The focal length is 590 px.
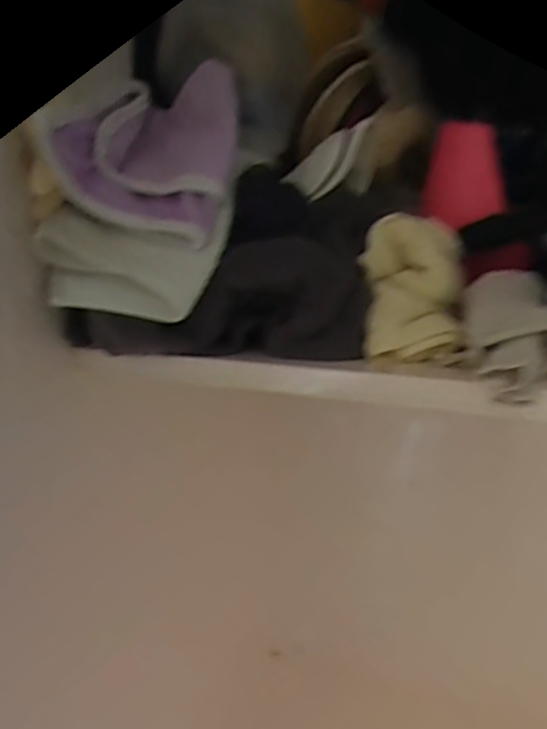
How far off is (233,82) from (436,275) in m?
0.224

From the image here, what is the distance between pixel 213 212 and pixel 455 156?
21.8cm

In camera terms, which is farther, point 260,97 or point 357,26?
point 357,26

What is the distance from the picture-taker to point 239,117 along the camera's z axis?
1.527 ft

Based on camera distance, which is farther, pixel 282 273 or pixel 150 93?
pixel 150 93

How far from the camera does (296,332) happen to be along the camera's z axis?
1.511 ft

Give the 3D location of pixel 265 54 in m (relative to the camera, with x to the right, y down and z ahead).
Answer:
(-0.007, -0.256, 0.483)

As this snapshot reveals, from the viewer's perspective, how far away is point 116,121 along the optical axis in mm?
492

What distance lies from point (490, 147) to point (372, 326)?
0.202 m

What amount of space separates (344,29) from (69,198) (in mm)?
360

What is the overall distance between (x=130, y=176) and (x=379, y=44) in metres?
0.246

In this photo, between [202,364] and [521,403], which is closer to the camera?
[521,403]

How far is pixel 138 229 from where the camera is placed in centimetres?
42.2

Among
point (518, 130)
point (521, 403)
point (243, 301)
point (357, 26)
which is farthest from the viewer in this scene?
point (357, 26)

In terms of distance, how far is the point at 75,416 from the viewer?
0.487m

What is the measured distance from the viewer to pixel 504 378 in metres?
0.345

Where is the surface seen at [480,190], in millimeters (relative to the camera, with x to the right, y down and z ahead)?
(178, -150, 503)

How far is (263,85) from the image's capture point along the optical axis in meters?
0.486

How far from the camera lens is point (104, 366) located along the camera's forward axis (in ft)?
1.498

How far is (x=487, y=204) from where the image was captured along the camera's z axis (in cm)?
50.5

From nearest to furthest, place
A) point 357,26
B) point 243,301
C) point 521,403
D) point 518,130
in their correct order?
point 521,403, point 243,301, point 518,130, point 357,26

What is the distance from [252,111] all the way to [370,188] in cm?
12.2

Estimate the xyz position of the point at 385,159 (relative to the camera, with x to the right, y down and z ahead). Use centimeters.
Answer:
(10.1, -18.6, 53.0)
